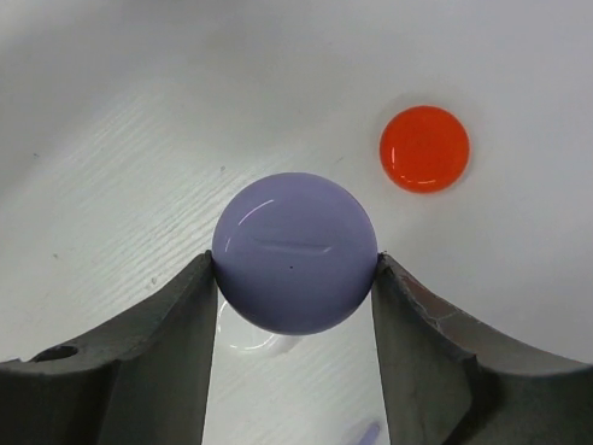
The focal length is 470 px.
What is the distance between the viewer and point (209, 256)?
14.1 cm

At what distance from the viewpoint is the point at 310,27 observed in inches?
11.27

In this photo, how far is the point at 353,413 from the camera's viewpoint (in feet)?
0.884

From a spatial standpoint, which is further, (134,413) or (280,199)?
(280,199)

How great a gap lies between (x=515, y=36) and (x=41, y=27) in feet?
0.994

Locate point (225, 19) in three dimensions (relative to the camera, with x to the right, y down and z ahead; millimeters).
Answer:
(-45, -128, 294)

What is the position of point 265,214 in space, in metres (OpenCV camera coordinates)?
(-0.009, -0.002, 0.133)

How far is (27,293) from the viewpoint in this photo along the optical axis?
0.986 ft

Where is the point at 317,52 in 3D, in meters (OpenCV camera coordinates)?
(0.013, -0.104, 0.285)

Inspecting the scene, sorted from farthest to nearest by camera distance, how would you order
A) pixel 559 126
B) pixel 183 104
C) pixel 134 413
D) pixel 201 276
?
pixel 183 104
pixel 559 126
pixel 201 276
pixel 134 413

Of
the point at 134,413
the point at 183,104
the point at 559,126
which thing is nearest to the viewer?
the point at 134,413

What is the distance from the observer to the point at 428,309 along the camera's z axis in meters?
0.098

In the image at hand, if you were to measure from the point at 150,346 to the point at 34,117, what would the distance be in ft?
0.942

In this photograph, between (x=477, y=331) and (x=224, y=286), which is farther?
(x=224, y=286)

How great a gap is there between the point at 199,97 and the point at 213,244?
18.1 cm

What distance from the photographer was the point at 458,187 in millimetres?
269

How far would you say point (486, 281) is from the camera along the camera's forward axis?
0.865 ft

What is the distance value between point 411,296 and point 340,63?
0.210 metres

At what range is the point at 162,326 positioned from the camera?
0.294 ft

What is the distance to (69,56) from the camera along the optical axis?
12.10 inches

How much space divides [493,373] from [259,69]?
0.263m

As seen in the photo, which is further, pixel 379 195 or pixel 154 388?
pixel 379 195
